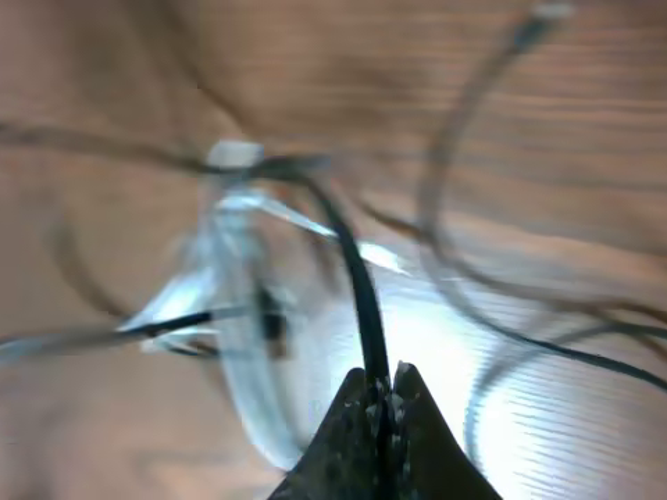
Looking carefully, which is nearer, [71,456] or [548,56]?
[548,56]

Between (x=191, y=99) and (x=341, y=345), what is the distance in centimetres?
18.8

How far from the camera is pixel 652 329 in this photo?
0.688ft

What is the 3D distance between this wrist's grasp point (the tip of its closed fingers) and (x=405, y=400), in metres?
0.02

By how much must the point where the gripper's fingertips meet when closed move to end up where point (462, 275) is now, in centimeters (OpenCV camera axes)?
(6.4, -2.0, 15.2)

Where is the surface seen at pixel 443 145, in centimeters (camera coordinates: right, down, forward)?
(6.0, -5.7, 23.9)

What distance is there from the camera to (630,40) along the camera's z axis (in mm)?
194

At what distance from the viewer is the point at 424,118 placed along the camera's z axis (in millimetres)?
241

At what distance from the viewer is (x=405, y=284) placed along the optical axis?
0.26 metres

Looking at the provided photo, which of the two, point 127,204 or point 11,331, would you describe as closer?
point 127,204

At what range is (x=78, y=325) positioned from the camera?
393 mm

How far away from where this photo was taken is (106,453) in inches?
16.11

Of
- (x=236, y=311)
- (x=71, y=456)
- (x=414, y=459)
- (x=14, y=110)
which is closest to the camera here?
(x=414, y=459)

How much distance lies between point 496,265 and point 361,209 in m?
0.08

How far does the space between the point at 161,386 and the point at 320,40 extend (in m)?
0.28

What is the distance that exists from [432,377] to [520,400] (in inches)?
1.99

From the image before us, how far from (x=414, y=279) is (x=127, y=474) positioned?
319mm

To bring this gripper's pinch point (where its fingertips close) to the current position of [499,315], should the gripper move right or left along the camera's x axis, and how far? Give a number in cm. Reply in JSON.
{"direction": "right", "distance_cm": 8.4}

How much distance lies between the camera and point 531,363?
238 millimetres

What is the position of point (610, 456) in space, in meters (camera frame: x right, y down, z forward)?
(0.149, 0.111, 0.229)

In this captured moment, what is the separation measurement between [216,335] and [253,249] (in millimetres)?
74

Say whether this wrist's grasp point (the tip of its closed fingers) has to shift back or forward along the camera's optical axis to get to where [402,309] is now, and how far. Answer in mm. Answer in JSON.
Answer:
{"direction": "forward", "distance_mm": 171}

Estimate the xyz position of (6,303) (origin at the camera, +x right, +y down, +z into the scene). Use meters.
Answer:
(-0.294, 0.048, 0.430)

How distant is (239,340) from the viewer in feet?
1.06

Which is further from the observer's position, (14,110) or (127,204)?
(14,110)

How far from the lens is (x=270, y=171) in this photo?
0.944ft

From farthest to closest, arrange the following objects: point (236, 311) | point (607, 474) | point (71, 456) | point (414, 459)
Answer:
point (71, 456) → point (236, 311) → point (607, 474) → point (414, 459)
